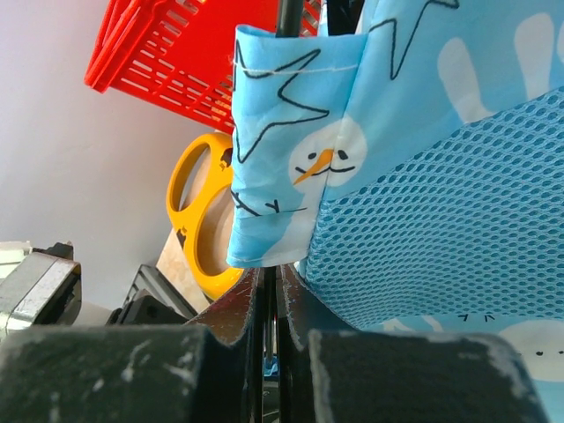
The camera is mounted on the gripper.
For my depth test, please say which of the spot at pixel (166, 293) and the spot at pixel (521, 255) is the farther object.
the spot at pixel (166, 293)
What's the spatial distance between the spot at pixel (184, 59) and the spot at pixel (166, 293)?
roughly 0.380 metres
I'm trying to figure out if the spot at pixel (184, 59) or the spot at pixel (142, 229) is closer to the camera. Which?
the spot at pixel (184, 59)
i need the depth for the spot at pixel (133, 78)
roughly 0.423 metres
